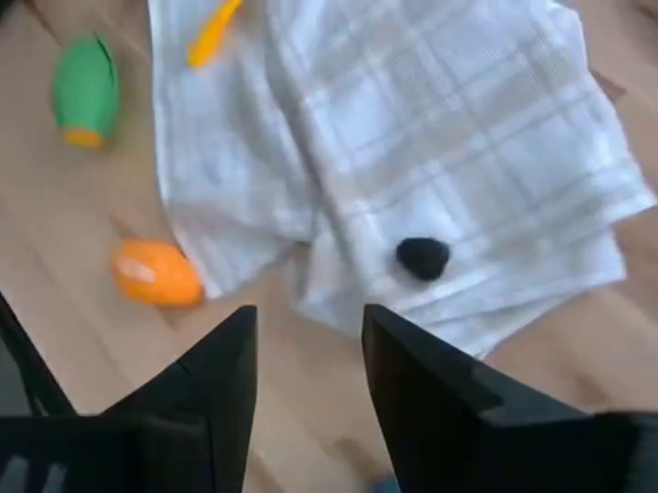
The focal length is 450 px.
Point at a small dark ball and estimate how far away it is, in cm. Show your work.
Location: (421, 252)
Edge pixels: (398, 260), (447, 260)
Apparent size = 447 - 398 = 49 px
Actual size ≈ 2.5 cm
Depth = focal length * actual size / apparent size = 450 * 2.5 / 49 = 23.0 cm
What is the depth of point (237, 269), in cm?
30.5
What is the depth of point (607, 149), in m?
0.217
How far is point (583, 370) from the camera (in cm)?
23.5
